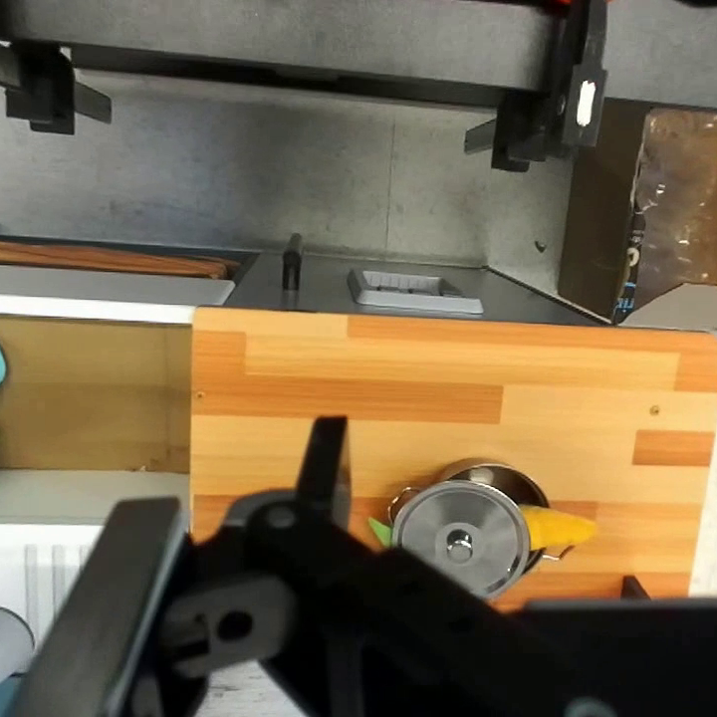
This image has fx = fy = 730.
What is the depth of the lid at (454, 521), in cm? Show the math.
Real size ≈ 9.0 cm
Endpoints: (414, 497), (524, 565)
Size in the image = √((524 − 414)² + (565 − 497)²) = 129 px
Distance from the camera = focal length × real size ÷ size in the image = 730 × 9.0 ÷ 129 = 50.9 cm
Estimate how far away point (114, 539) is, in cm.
10.5
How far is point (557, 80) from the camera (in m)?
0.350
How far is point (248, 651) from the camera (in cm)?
11.2
